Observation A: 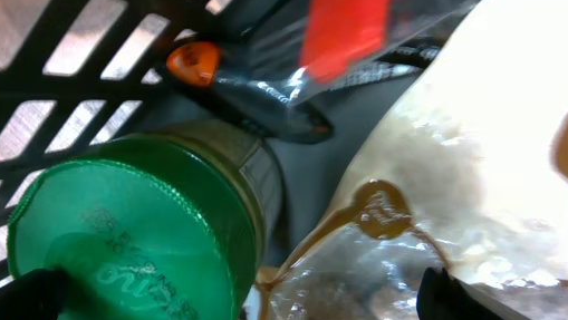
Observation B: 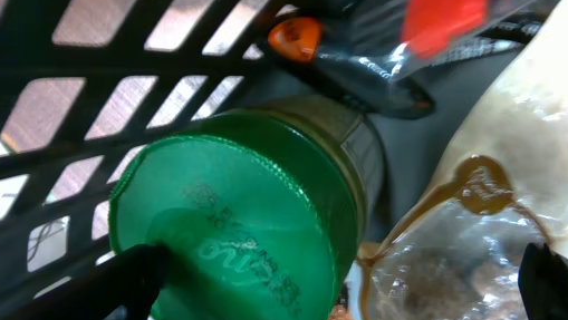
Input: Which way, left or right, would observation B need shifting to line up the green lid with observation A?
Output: left
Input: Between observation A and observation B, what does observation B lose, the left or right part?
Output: right
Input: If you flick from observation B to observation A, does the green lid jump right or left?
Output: left
